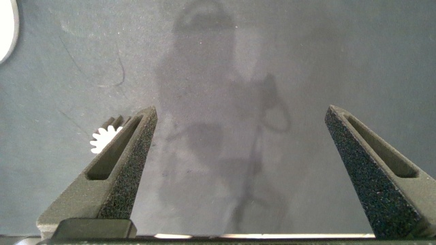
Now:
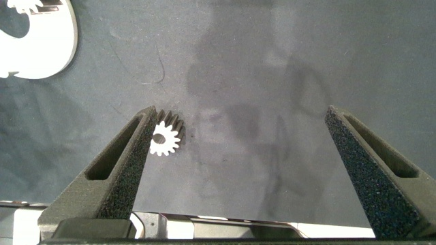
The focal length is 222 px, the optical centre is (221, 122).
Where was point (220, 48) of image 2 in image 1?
[185, 52]
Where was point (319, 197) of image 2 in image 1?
[284, 207]
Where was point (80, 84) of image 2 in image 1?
[19, 84]
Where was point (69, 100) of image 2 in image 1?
[4, 102]
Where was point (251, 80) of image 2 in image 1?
[217, 86]
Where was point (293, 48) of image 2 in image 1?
[259, 56]
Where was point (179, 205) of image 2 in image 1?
[137, 224]
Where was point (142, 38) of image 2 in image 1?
[99, 35]
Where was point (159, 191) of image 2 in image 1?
hidden
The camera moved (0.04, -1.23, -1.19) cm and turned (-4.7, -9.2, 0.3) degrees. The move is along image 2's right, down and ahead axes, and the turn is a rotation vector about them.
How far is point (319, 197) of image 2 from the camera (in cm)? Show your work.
Same point in image 1: (284, 207)
Lens distortion: small
Corrected for the turn = (284, 207) rotated by (4.7, 9.2, -0.3) degrees = (323, 191)
Disparity in y = 191 − 197 = -6 px, too small to triangulate
Depth ≈ 33.1 cm
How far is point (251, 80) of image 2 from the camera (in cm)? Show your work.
Same point in image 1: (217, 86)
Lens distortion: small
Corrected for the turn = (217, 86) rotated by (4.7, 9.2, -0.3) degrees = (253, 66)
Disparity in y = 66 − 80 = -14 px
Pixels from centre = 66 − 122 = -56 px
Depth = (focal length × move down − pixels from centre × move ahead) / disparity = (222 × (-1.23) − (-56) × (-1.19)) / (-14) = (-273.06 − 66.64) / (-14) = -339.7 / (-14) = 24.3 cm
